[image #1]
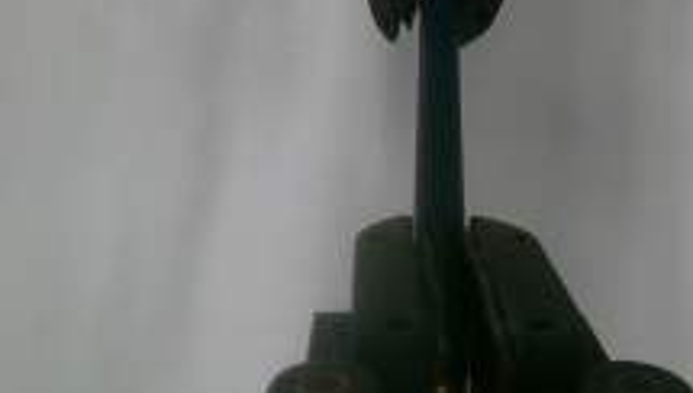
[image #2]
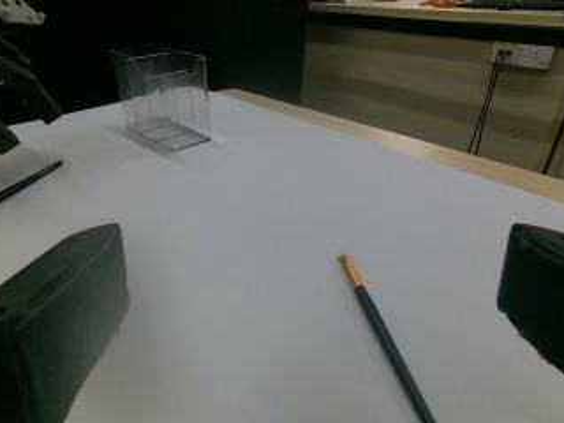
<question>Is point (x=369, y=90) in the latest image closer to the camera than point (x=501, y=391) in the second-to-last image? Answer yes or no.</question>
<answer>no</answer>
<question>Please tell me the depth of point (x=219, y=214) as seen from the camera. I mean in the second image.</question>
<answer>13.3 inches</answer>
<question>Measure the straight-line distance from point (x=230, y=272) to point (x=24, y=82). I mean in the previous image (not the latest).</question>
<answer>2.7 inches</answer>
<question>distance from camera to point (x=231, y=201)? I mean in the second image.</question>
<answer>14.0 inches</answer>
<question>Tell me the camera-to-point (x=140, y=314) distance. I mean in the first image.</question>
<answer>6.7 inches</answer>
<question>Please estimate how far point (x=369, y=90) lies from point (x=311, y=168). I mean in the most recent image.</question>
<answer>52.8 inches</answer>
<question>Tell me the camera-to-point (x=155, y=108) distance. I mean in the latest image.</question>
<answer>17.3 inches</answer>
